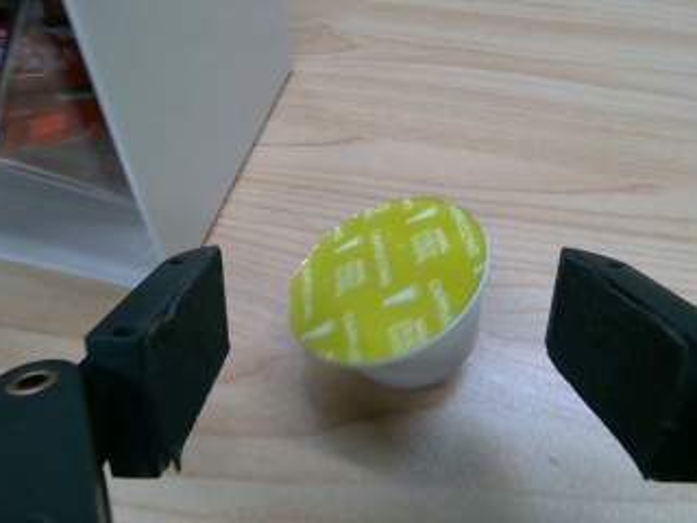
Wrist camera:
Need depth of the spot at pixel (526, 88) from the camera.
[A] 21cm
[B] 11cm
[A]
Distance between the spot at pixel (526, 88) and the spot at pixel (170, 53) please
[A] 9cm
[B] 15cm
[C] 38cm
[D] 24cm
[B]
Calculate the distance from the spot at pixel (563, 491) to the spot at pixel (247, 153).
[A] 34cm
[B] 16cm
[B]
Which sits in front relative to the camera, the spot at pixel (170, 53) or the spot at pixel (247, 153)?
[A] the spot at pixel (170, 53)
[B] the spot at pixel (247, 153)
[A]
